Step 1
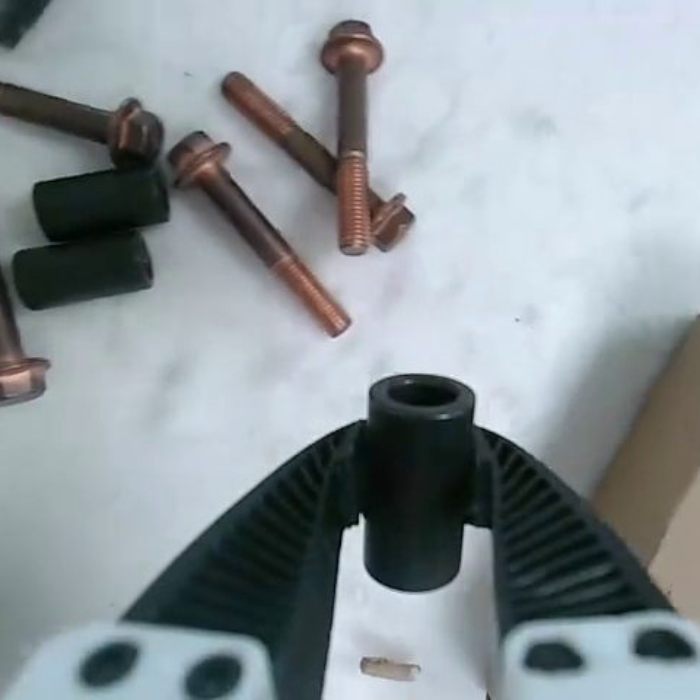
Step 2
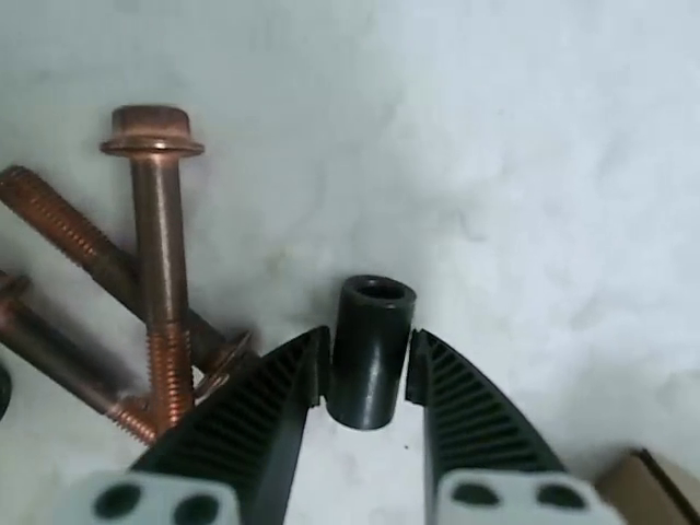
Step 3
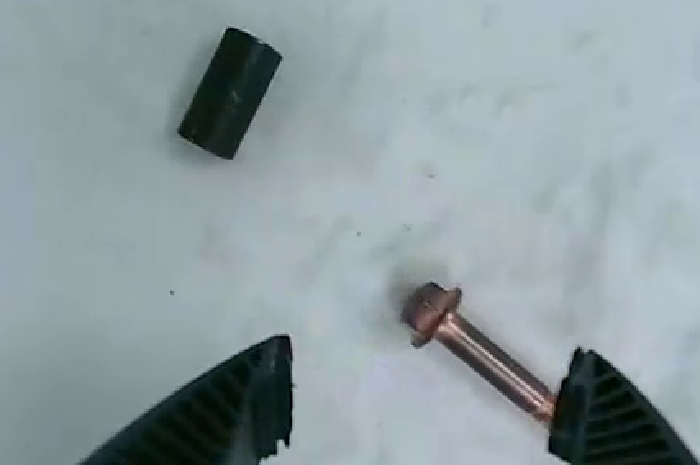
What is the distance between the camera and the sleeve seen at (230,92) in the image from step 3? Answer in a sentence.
The distance from the camera to the sleeve seen at (230,92) in the image from step 3 is 22.2 cm.
